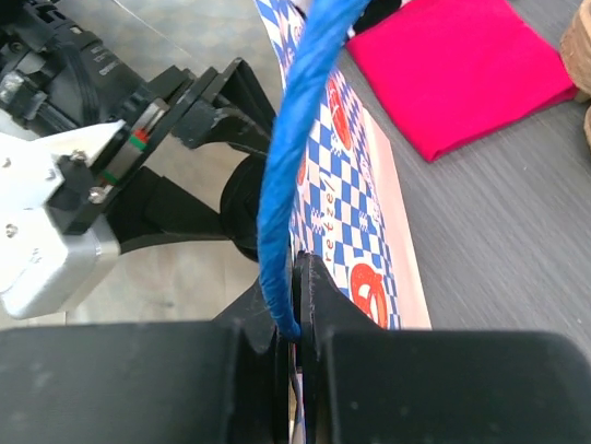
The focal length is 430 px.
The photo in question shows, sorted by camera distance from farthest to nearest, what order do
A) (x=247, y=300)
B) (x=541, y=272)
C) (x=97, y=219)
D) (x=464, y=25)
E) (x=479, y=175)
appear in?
(x=464, y=25) → (x=479, y=175) → (x=541, y=272) → (x=97, y=219) → (x=247, y=300)

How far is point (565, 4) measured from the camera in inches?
22.28

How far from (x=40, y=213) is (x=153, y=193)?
0.14 meters

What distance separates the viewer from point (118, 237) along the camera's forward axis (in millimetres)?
236

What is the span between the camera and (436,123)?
489 millimetres

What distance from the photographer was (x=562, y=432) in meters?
0.03

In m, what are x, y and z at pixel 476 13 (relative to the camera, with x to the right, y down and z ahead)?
(0.239, -0.274, 0.546)

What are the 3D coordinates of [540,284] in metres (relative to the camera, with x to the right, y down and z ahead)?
(0.252, 0.065, 0.433)

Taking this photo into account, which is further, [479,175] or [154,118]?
[479,175]

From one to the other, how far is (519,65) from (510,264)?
248mm

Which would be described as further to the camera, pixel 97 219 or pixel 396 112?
pixel 396 112

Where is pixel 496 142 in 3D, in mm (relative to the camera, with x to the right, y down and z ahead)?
(239, -94, 498)

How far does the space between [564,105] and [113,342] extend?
0.60 metres

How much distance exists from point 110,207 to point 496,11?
0.55m

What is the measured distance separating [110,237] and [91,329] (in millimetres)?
140

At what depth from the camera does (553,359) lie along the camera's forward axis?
0.107 ft

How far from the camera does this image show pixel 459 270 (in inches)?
17.58

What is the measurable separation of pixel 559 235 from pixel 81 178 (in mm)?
467

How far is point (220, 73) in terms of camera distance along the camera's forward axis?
0.21 m

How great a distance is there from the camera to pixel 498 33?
0.53 metres

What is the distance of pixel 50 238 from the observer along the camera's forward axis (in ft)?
0.47

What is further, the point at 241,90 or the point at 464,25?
the point at 464,25

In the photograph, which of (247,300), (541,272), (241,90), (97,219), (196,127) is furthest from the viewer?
(541,272)
